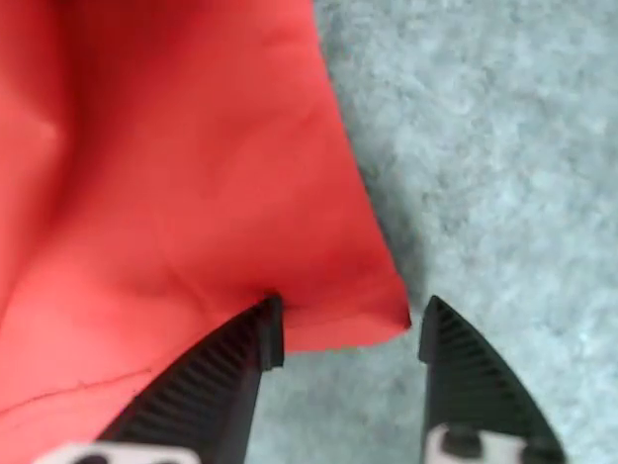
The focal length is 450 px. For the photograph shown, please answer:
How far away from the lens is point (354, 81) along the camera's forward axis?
0.357 feet

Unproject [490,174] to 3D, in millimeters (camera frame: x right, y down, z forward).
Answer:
(47, -15, 116)

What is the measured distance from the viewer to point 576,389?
5.50 inches

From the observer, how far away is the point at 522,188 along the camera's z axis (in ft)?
0.385

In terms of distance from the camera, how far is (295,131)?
10.7cm

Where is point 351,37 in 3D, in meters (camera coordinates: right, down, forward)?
(0.010, -0.046, 0.105)

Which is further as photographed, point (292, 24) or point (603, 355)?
point (603, 355)

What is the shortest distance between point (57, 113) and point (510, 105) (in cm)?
10.8

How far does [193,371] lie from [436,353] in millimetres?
55

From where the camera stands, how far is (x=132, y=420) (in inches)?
3.27

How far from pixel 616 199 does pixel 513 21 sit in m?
0.054

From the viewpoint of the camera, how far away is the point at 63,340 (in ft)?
0.432

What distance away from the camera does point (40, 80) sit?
0.102 metres

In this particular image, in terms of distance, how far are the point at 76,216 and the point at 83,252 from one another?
0.010m

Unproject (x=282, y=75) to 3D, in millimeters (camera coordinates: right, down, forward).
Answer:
(-6, -36, 102)

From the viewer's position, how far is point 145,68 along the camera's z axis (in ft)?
0.339

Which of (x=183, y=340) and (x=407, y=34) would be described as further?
(x=183, y=340)

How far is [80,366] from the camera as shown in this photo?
135 millimetres

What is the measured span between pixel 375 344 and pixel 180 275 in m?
0.060

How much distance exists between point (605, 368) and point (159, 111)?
148 mm
